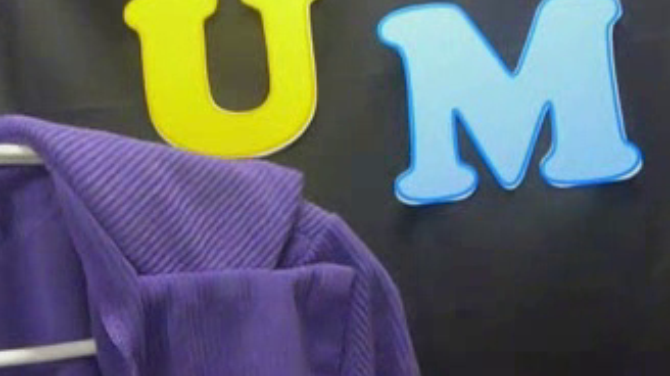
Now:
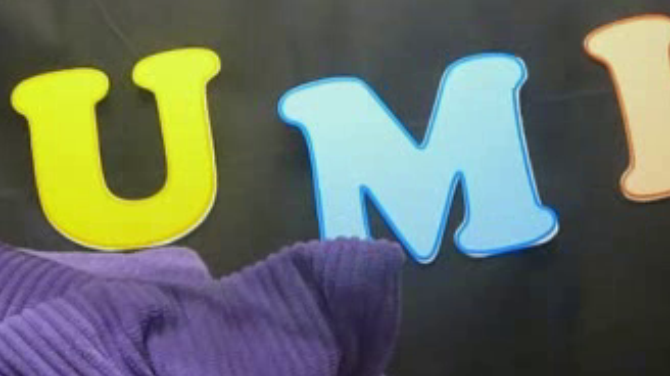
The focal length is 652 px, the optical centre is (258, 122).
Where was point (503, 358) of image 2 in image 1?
[577, 291]
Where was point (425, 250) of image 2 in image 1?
[511, 176]
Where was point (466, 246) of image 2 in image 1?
[551, 175]
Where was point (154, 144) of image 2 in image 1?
[258, 60]
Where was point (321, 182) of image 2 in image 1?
[415, 104]
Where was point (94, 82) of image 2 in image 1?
[204, 0]
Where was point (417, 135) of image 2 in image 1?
[510, 64]
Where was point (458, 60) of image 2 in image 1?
out of view
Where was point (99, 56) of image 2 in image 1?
out of view
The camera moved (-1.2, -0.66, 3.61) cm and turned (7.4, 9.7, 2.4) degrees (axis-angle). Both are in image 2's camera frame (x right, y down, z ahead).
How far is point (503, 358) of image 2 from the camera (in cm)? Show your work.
Match in image 1: (577, 291)
Lens distortion: too large to triangulate
Estimated depth ≈ 71.4 cm
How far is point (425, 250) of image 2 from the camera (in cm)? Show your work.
Match in image 1: (511, 176)
Lens distortion: too large to triangulate
Estimated depth ≈ 73.9 cm
